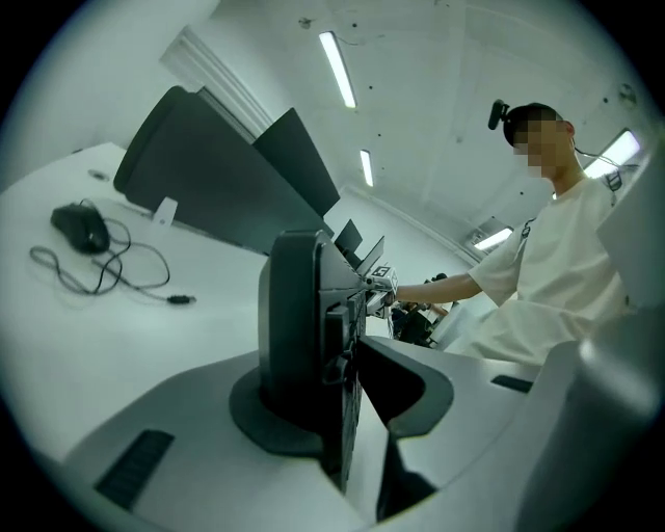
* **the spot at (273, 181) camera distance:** 41 cm
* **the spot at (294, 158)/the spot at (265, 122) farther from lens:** the spot at (265, 122)
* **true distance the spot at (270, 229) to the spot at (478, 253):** 537 cm
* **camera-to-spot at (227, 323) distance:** 19 cm
